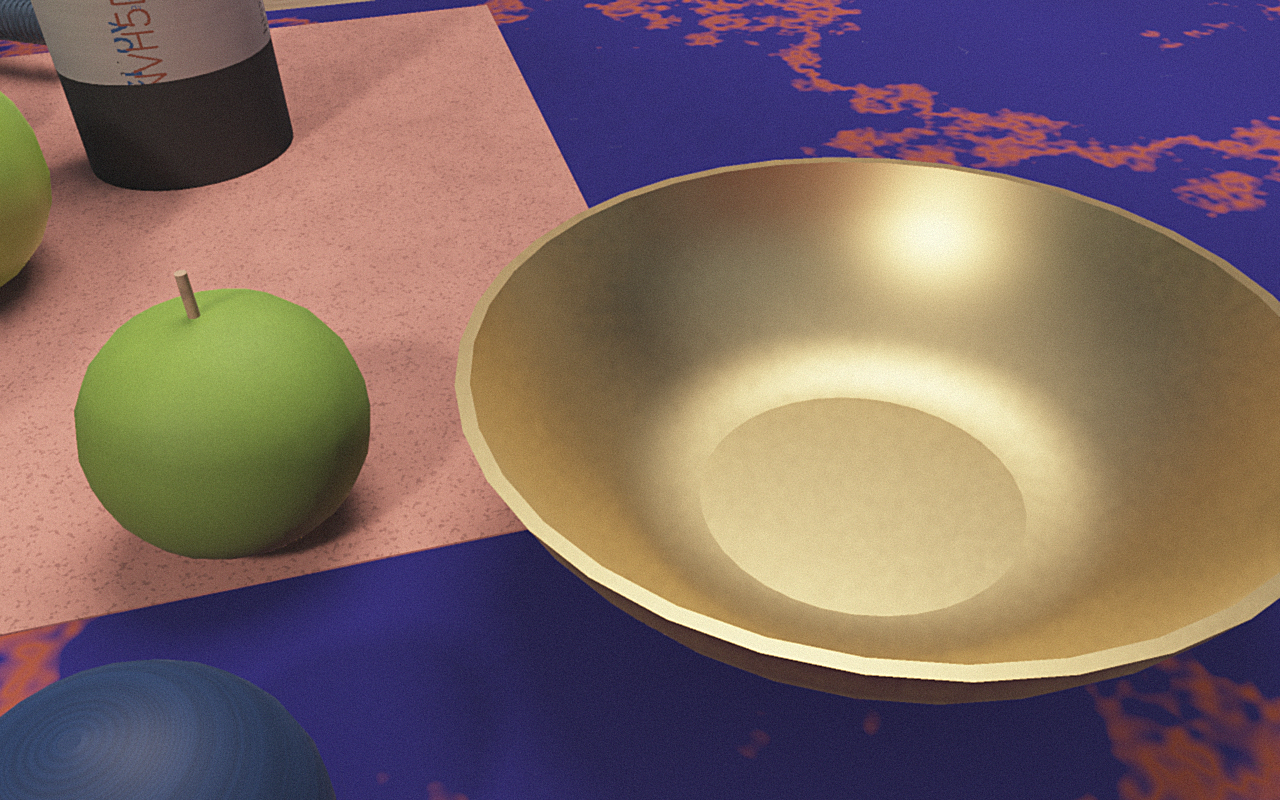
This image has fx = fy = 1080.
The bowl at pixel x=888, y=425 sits 27.0 centimeters from the camera.
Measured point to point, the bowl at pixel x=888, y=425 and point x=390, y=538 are 12.4 centimeters apart.
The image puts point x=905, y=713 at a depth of 20.8 centimeters.
